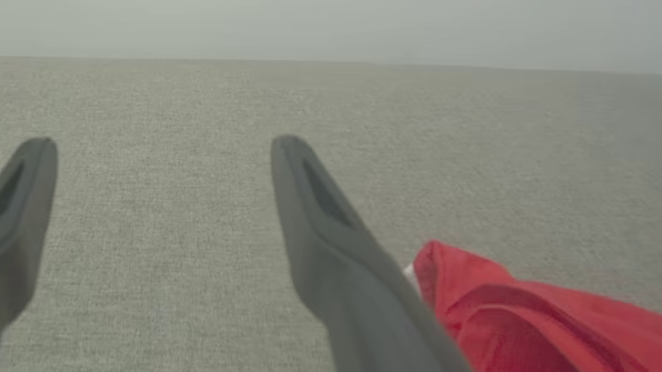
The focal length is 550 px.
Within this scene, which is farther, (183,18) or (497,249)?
(183,18)

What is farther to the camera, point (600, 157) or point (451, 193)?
point (600, 157)

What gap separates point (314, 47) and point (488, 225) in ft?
1.352

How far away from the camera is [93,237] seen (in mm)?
275

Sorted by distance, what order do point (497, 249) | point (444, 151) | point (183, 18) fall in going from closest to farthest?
1. point (497, 249)
2. point (444, 151)
3. point (183, 18)

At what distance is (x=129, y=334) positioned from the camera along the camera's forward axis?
0.776ft

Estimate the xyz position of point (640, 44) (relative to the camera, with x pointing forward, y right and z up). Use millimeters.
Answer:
(785, 383, 183)

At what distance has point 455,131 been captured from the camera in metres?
0.423

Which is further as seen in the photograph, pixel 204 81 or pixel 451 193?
pixel 204 81

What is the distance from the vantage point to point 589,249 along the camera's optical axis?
34.0 cm

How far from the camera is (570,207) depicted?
368 millimetres

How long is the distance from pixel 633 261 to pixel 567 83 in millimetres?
234

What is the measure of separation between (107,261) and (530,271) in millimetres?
213

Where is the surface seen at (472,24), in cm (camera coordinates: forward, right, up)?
(71.7, 17.0, 20.1)

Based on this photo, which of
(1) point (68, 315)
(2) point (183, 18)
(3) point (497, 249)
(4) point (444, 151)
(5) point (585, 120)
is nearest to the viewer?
(1) point (68, 315)

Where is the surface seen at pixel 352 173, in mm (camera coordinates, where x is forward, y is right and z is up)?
(357, 12, 9)

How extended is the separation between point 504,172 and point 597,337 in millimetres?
202

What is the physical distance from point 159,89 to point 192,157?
10.6 centimetres

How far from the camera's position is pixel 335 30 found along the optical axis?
2.234ft

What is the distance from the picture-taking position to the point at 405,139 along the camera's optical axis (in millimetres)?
404

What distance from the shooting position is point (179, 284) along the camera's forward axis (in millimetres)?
263

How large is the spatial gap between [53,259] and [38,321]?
0.037m

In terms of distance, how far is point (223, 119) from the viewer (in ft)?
1.288
